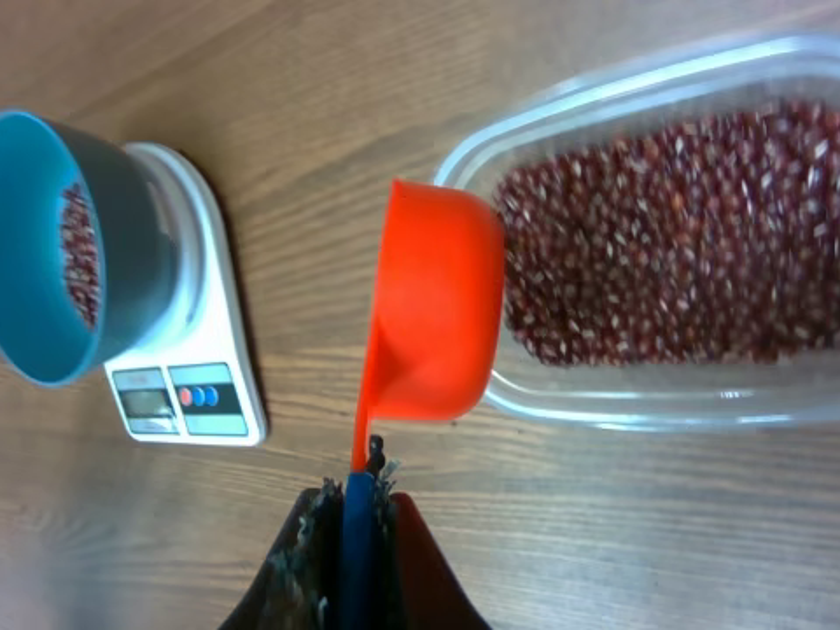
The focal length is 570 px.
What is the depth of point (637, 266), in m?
0.229
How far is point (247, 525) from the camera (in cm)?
42.8
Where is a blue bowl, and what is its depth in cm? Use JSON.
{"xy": [34, 156], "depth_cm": 38.2}
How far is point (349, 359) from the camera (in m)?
0.352
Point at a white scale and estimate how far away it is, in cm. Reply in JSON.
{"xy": [181, 377], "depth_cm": 41.1}
